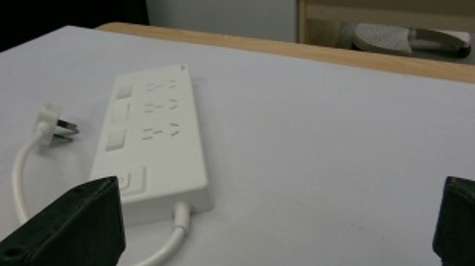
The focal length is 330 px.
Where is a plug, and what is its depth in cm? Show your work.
Location: (49, 122)
Endpoints: (39, 114), (67, 142)
Size in pixels = √((67 − 39)² + (142 − 114)²) = 40 px
Actual size ≈ 3.8 cm
Distance from the camera = focal length × actual size / size in pixels = 330 × 3.8 / 40 = 31.4 cm
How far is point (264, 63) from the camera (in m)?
0.427
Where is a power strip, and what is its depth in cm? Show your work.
Location: (149, 146)
Endpoints: (97, 155), (200, 137)
Size in pixels = √((200 − 97)² + (155 − 137)²) = 105 px
Actual size ≈ 8.4 cm
Distance from the camera = focal length × actual size / size in pixels = 330 × 8.4 / 105 = 26.4 cm
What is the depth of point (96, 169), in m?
0.250
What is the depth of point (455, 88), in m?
0.342
